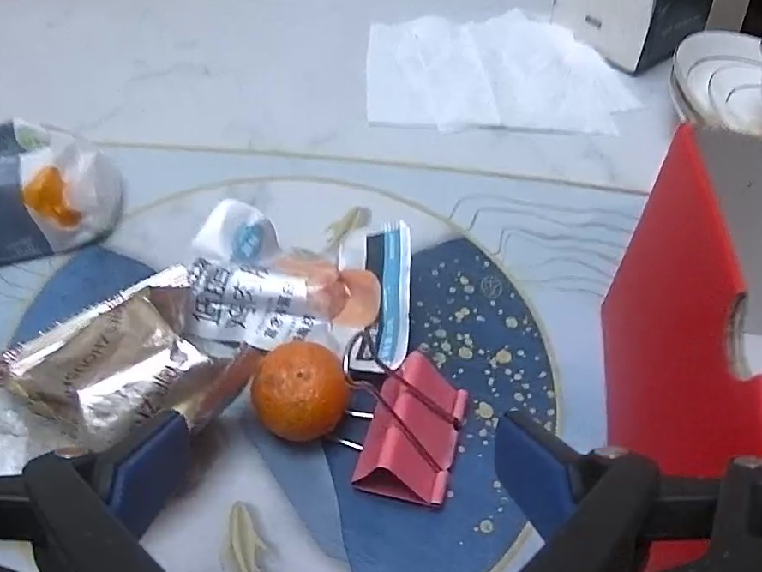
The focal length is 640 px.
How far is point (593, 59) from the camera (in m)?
0.444
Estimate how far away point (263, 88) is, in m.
0.415
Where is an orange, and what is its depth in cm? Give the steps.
Location: (298, 393)
Edge pixels: (278, 436), (323, 346)
Size in pixels = √((323 - 278)² + (436 - 346)²) = 101 px
True size ≈ 3.7 cm
Distance from the camera = focal length × true size / size in pixels = 640 × 3.7 / 101 = 23.4 cm
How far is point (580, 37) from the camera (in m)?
0.459
